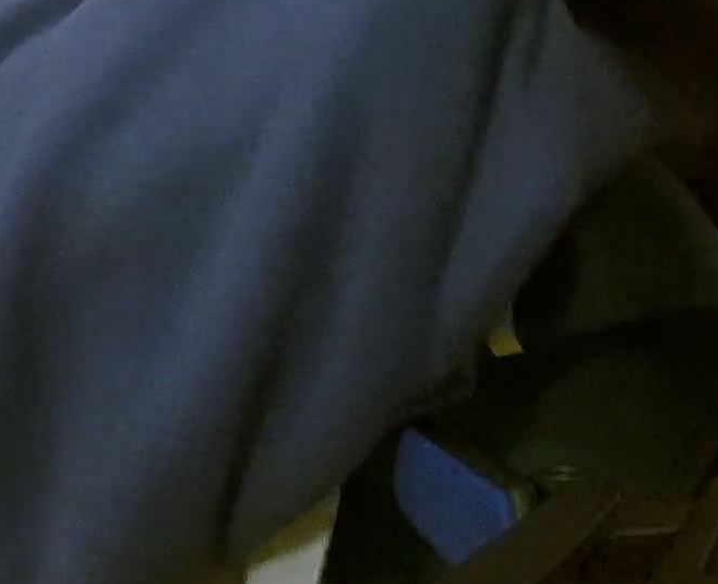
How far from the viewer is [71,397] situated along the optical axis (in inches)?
5.99

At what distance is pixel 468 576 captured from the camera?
0.08 metres

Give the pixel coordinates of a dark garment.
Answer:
(656,297)

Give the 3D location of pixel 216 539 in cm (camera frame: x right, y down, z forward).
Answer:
(-2.6, 4.9, 15.2)

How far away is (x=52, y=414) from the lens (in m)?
0.15

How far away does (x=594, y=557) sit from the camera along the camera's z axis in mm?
89

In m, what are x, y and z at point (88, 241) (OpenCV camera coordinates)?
(-0.052, -0.010, 0.151)

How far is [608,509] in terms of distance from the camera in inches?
3.67

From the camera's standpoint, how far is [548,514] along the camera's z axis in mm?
93

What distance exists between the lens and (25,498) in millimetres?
153

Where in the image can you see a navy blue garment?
(110, 145)

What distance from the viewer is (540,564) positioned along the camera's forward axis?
0.268 ft
